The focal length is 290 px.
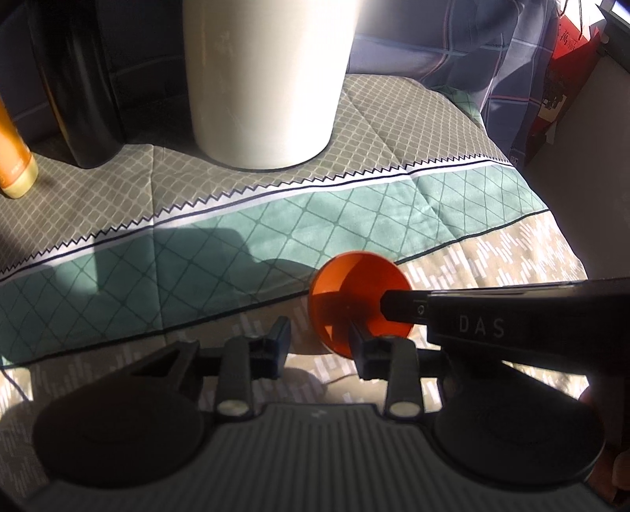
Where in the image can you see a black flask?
(79, 79)

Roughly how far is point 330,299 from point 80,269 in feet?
0.630

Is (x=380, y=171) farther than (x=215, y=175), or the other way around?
(x=380, y=171)

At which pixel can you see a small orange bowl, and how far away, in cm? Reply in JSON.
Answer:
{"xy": [355, 287], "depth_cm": 16.6}

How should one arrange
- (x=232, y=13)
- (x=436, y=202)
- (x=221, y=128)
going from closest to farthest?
(x=232, y=13) < (x=221, y=128) < (x=436, y=202)

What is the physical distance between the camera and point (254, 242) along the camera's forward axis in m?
0.211

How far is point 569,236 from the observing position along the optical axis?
0.928 meters

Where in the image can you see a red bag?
[566,60]

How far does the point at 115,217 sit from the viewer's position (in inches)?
7.88

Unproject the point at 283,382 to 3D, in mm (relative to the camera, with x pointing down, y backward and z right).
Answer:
(79, -165, -21)

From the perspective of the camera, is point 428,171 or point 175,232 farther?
point 428,171

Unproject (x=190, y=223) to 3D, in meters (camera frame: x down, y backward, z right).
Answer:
(-0.023, -0.210, -0.098)

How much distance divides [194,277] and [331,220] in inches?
4.42

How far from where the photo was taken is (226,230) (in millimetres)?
213

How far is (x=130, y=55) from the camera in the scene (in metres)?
0.220

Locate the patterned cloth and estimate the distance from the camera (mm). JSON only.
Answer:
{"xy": [434, 197], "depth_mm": 263}

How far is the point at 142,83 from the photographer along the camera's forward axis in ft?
0.853

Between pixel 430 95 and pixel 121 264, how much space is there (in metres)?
0.460

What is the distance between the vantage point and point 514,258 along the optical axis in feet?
0.777

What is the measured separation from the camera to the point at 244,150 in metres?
0.233

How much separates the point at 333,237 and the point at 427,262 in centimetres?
7.9

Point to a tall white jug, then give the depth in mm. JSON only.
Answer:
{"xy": [267, 79], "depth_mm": 183}
